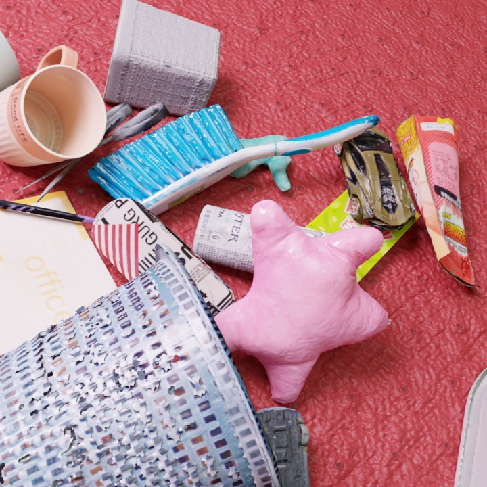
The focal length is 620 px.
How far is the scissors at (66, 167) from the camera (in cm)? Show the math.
Edge pixels: (17, 193), (155, 104)
Real size parallel to the image plane ≈ 16.8 cm
Size in the image = √((155 − 17)² + (193 − 104)²) = 164 px
Distance = focal length × real size ÷ size in the image = 620 × 16.8 ÷ 164 = 63.5 cm
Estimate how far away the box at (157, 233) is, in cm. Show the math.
Edge pixels: (101, 210), (214, 315)
Real size parallel to the image plane ≈ 15.0 cm
Size in the image = √((214 − 101)² + (315 − 210)²) = 154 px
Distance = focal length × real size ÷ size in the image = 620 × 15.0 ÷ 154 = 60.4 cm
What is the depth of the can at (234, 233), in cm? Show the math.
Edge pixels: (204, 206), (327, 234)
Real size parallel to the image plane ≈ 12.9 cm
Size in the image = √((327 − 204)² + (234 − 206)²) = 126 px
Distance = focal length × real size ÷ size in the image = 620 × 12.9 ÷ 126 = 63.5 cm
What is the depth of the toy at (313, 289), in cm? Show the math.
Edge pixels: (277, 203), (277, 402)
Real size parallel to the image plane ≈ 18.7 cm
Size in the image = 402 − 203 = 199 px
Distance = focal length × real size ÷ size in the image = 620 × 18.7 ÷ 199 = 58.3 cm
